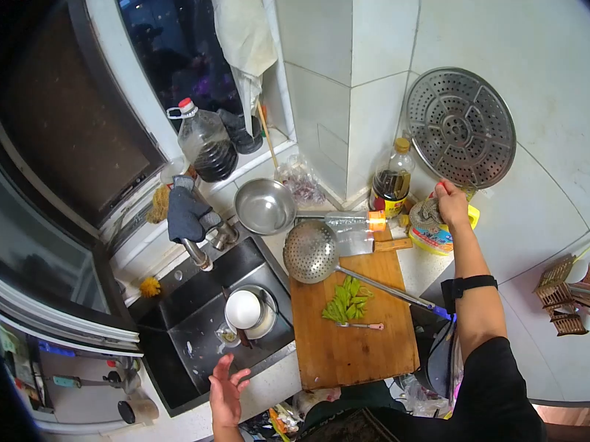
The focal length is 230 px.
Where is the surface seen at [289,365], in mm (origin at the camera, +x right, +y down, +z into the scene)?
(-26, 378, 506)

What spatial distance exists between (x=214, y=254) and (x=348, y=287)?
45.1 centimetres

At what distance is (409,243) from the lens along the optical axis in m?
0.578

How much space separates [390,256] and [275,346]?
1.789ft

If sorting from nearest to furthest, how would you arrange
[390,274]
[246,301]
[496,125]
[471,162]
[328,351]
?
[496,125] → [471,162] → [328,351] → [390,274] → [246,301]

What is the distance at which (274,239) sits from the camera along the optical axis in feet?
2.343

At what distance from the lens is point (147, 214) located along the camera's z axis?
0.590m

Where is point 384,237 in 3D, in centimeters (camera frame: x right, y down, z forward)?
(26.2, 4.7, 62.8)

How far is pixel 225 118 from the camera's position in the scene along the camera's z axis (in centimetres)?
59.4

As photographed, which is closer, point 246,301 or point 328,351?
point 328,351

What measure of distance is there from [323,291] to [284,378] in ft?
0.879

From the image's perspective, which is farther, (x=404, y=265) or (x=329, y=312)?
(x=404, y=265)

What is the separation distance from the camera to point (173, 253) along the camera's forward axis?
695mm

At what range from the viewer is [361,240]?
25.53 inches

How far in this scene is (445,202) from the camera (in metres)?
0.369

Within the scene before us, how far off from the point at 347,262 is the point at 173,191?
470 mm

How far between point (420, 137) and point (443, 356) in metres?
0.630

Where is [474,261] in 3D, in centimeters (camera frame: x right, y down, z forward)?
(29.5, 6.6, 28.3)

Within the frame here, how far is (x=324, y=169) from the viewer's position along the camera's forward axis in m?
0.668

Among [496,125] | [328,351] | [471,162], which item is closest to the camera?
[496,125]

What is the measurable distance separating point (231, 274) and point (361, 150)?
647 mm

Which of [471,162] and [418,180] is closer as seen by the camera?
[471,162]

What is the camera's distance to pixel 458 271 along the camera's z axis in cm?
31.2
